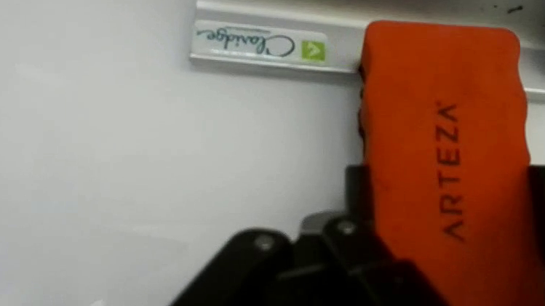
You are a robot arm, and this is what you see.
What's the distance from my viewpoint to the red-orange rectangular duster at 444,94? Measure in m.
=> It's roughly 0.171 m from the lens.
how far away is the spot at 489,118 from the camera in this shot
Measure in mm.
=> Estimated at 167 mm.
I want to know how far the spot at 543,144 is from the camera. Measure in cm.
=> It's 21.5 cm away.
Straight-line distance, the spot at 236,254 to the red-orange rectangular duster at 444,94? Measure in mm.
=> It's about 95 mm.
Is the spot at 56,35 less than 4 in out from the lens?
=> no
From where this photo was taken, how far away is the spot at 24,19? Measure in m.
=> Somewhere near 0.220 m.
